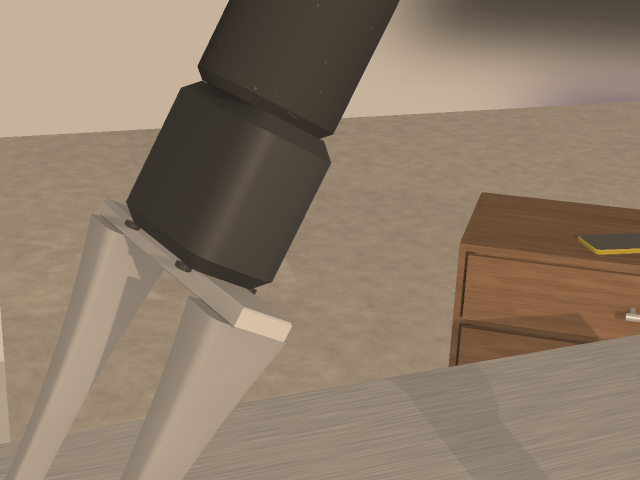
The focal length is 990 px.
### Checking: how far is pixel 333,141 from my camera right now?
4.58 metres

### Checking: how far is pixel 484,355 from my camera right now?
1.51 metres

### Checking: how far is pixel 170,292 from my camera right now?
2.80 metres

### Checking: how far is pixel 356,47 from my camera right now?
0.27 metres

